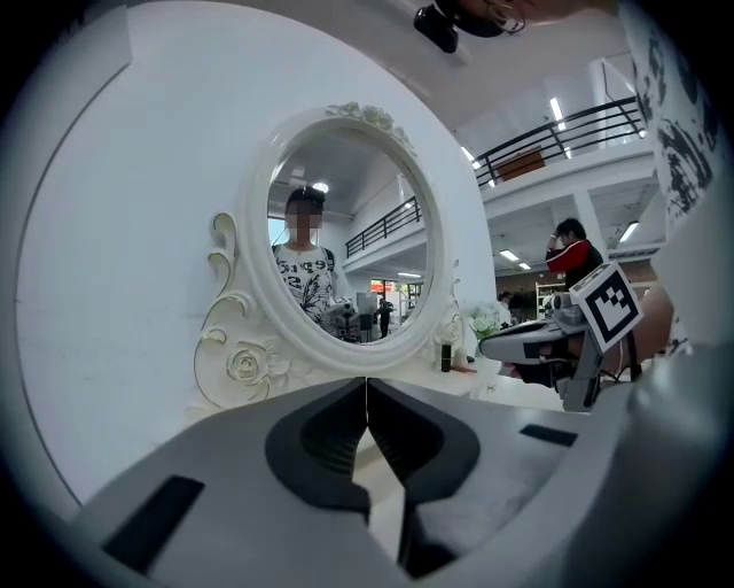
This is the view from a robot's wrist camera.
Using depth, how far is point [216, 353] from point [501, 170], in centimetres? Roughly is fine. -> about 403 cm
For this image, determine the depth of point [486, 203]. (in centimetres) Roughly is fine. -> about 241 cm
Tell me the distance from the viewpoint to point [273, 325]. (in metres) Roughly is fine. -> about 0.24 m
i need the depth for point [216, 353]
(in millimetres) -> about 195 mm
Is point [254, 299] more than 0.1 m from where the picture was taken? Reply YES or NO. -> YES
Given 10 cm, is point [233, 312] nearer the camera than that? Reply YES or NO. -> NO
